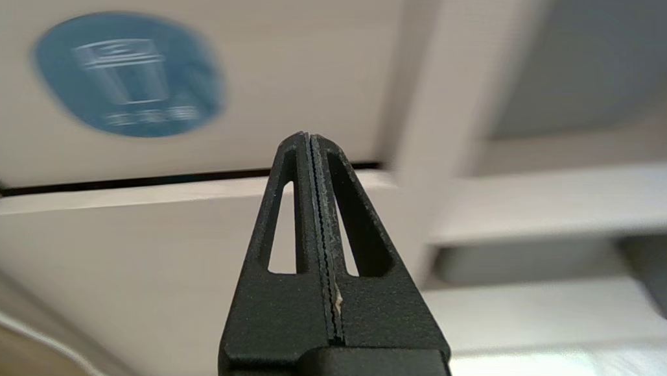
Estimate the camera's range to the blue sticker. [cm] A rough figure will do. 23 cm
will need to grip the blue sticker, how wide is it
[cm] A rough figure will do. 10 cm
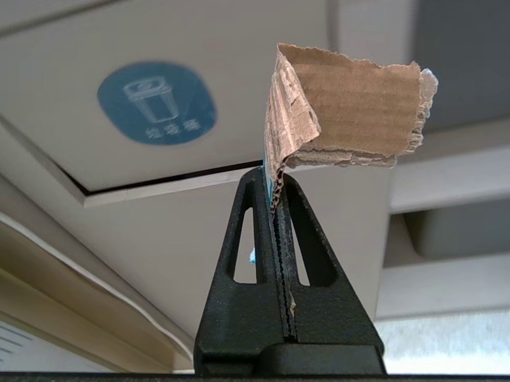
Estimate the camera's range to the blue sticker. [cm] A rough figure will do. 30 cm
